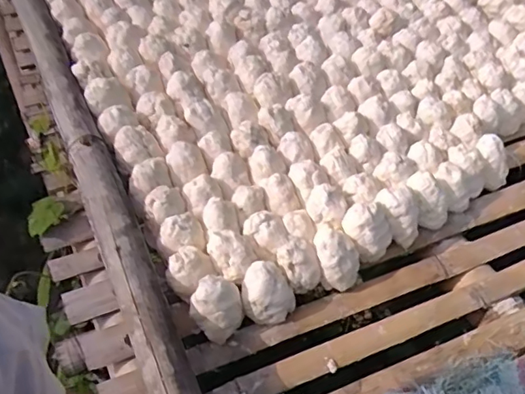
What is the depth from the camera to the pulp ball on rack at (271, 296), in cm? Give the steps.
Edge pixels: (268, 260), (268, 325)
True size across the view ≈ 9.1 cm
Apparent size = 325 - 260 = 65 px
Focal length ≈ 520 px
Distance from the camera = focal length * true size / apparent size = 520 * 9.1 / 65 = 72.8 cm
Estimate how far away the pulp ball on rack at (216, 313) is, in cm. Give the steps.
Edge pixels: (218, 275), (218, 344)
True size across the view ≈ 9.4 cm
Apparent size = 344 - 275 = 69 px
Distance from the camera = focal length * true size / apparent size = 520 * 9.4 / 69 = 70.8 cm
